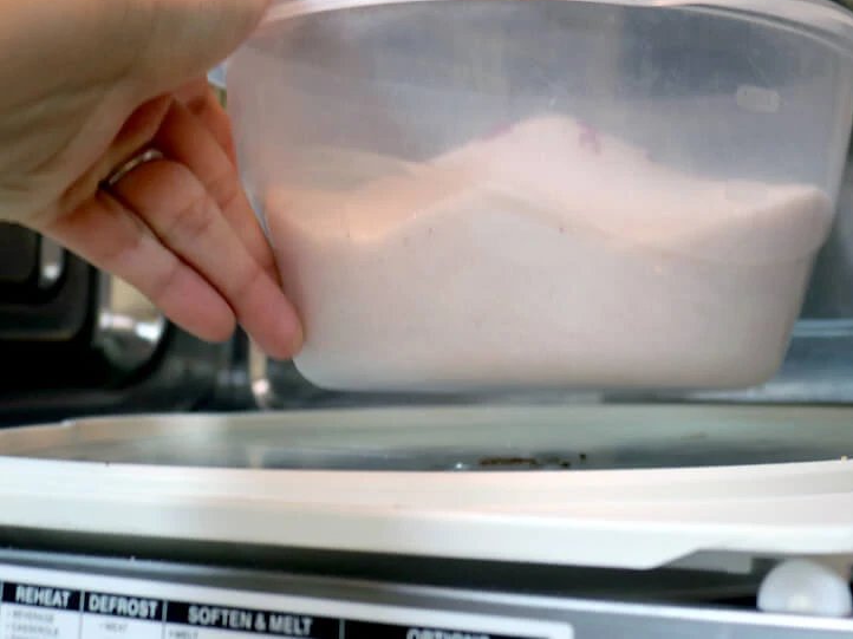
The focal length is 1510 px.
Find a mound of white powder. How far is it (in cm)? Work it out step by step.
Position in the image: (544, 268)
Edges: (284, 273), (808, 268)
Span in pixels = √((808 − 284)² + (273 − 268)²) = 524 px
Real span ≈ 14.5 cm
Depth = focal length × real span ÷ span in pixels = 1510 × 14.5 ÷ 524 = 41.8 cm
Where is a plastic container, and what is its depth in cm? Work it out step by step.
Position in the image: (544, 165)
Edges: (241, 170), (841, 165)
Span in pixels = √((841 − 241)² + (170 − 165)²) = 600 px
Real span ≈ 16.5 cm
Depth = focal length × real span ÷ span in pixels = 1510 × 16.5 ÷ 600 = 41.5 cm
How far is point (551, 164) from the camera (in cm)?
40.7
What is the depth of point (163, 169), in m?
0.44
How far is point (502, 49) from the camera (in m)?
0.41
